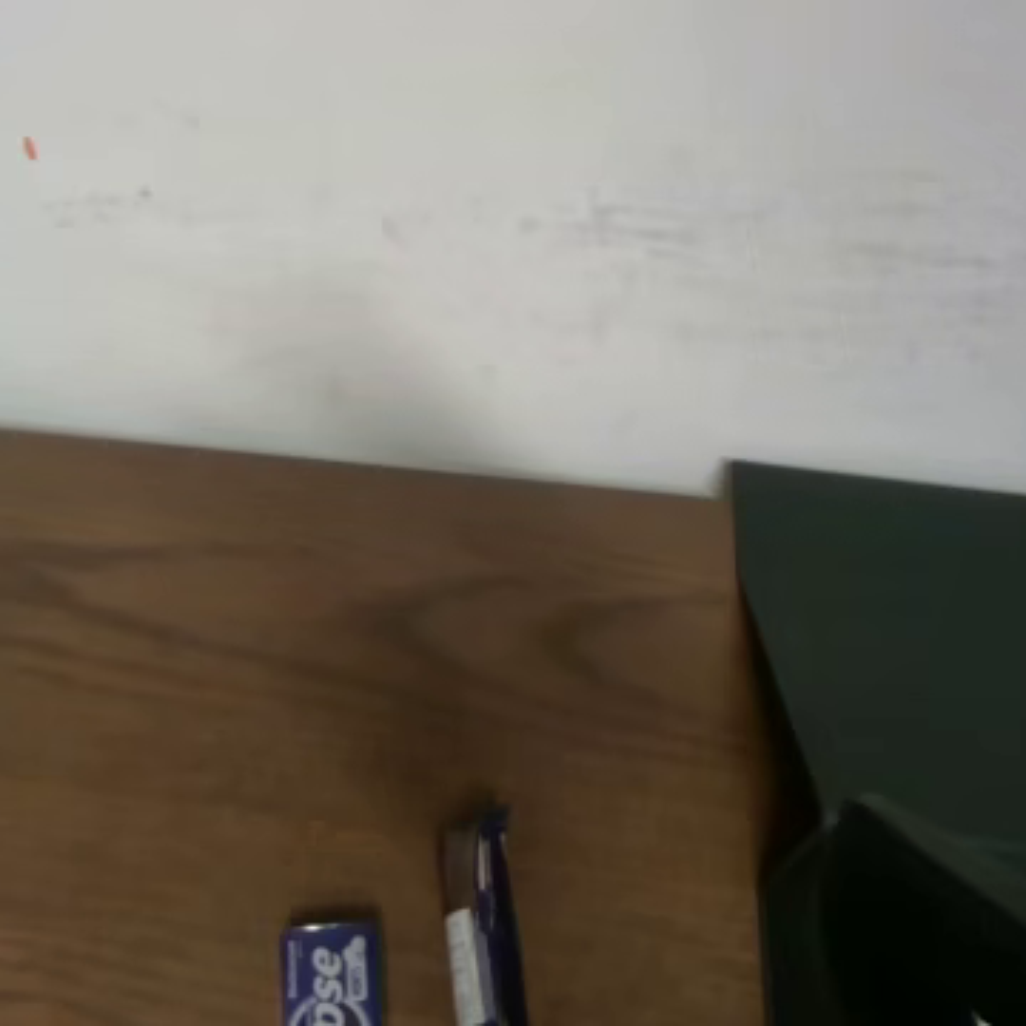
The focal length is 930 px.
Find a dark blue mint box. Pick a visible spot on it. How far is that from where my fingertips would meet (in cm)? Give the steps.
Where the fingertips would meet: pixel (379, 841), depth ≈ 9.5 cm
Dark blue mint box: pixel (329, 950), depth ≈ 36.3 cm
Ahead = object depth - fingertip depth = 36.3 - 9.5 = 26.8 cm
Right of the fingertips ≈ -2.2 cm
Down from the fingertips ≈ 13.8 cm
Total distance = sqrt(ahead^2 + right^2 + down^2) = sqrt(26.8^2 + (-2.2)^2 + 13.8^2) = 30.2 cm
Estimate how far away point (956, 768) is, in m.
0.363
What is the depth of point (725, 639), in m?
0.471
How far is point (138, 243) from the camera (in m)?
0.481
